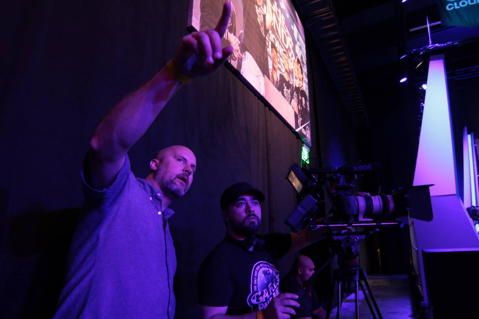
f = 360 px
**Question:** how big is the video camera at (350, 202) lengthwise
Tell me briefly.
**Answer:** 0.65 m.

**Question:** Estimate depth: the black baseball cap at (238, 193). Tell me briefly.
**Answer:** Maybe 1.93 m.

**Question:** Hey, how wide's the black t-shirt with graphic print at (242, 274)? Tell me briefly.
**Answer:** About 0.50 m.

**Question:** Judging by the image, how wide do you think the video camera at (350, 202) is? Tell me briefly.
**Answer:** 0.29 m, roughly.

